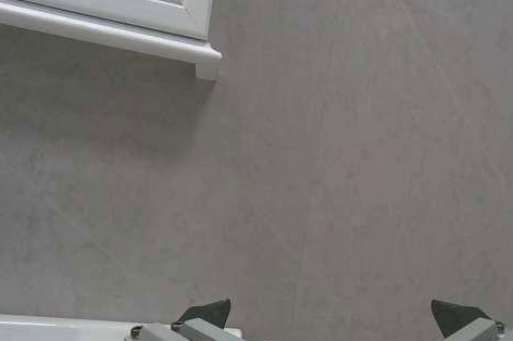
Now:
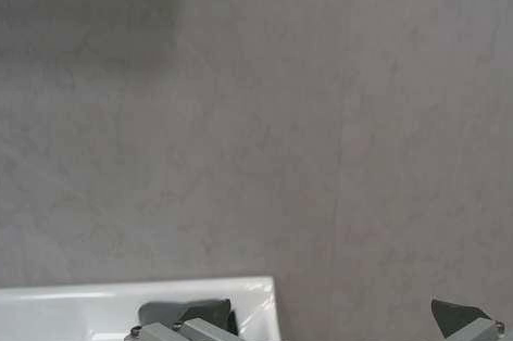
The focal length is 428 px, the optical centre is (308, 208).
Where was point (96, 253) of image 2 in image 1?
[99, 293]
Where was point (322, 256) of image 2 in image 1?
[283, 317]
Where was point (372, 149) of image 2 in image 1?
[330, 233]
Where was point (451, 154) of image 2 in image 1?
[391, 244]
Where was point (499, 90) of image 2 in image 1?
[428, 199]
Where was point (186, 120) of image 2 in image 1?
[191, 195]
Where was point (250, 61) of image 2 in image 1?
[245, 159]
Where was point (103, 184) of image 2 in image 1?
[118, 237]
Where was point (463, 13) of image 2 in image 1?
[402, 143]
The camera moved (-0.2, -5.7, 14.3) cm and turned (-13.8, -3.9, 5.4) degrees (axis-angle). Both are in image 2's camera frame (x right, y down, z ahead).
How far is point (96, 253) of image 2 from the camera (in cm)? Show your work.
In image 1: (99, 293)
Lens distortion: small
Corrected for the turn = (99, 293) rotated by (13.8, 3.9, -5.4) degrees = (142, 205)
Shift in y = 205 − 253 = -48 px
Pixels from centre = 205 − 208 = -3 px
Depth = (focal length × move down − pixels from centre × move ahead) ÷ shift = (428 × (-5.7) − (-3) × 14.3) ÷ (-48) = (-2439.6 − (-42.9)) ÷ (-48) = -2396.7 ÷ (-48) = 49.9 cm
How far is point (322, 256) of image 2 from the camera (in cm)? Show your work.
In image 1: (283, 317)
Lens distortion: small
Corrected for the turn = (283, 317) rotated by (13.8, 3.9, -5.4) degrees = (318, 212)
Shift in y = 212 − 256 = -44 px
Pixels from centre = 212 − 208 = 4 px
Depth = (focal length × move down − pixels from centre × move ahead) ÷ shift = (428 × (-5.7) − 4 × 14.3) ÷ (-44) = (-2439.6 − 57.2) ÷ (-44) = -2496.8 ÷ (-44) = 56.7 cm
